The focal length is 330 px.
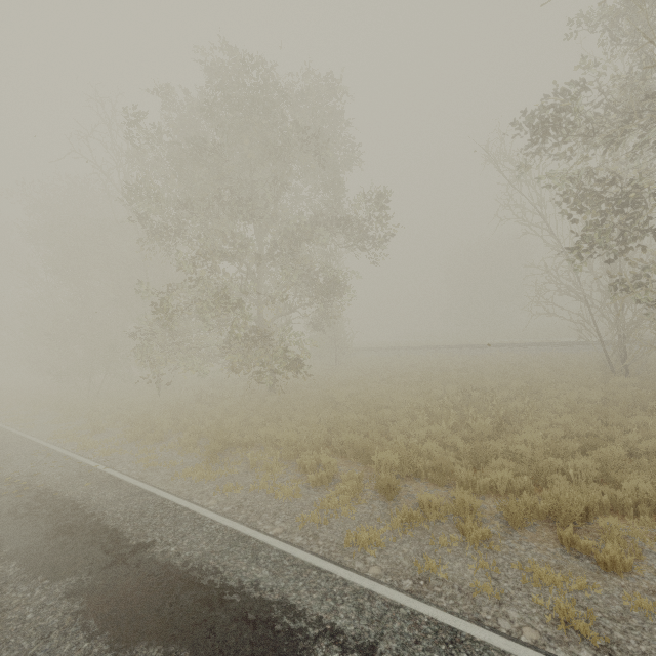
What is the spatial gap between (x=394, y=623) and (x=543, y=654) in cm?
155

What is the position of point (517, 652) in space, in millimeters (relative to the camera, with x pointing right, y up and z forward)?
(2002, -3435, 3473)

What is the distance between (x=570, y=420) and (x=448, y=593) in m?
7.77

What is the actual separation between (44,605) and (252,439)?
20.6 feet

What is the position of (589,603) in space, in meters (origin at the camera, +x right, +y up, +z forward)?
(3.32, -3.48, 4.15)

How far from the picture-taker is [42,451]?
11.1 m

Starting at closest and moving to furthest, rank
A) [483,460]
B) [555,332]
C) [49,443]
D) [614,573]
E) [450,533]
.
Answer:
1. [614,573]
2. [450,533]
3. [483,460]
4. [49,443]
5. [555,332]

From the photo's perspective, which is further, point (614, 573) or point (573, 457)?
point (573, 457)

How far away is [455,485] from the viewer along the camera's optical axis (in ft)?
24.2

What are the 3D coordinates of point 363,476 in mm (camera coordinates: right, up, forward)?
(817, -3424, 7582)

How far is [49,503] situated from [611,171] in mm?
16596

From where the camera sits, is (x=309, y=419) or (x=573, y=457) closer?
(x=573, y=457)

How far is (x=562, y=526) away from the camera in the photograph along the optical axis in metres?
5.63

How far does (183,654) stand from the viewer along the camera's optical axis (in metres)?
3.62

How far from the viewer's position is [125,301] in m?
20.1

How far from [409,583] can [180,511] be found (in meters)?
4.64

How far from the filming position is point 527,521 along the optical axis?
5.84m

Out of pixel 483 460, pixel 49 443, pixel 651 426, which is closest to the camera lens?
pixel 483 460

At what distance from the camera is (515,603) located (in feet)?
13.9

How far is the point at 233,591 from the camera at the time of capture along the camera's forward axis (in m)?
4.48

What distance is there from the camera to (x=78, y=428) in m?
14.2

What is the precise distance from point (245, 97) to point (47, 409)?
1957cm
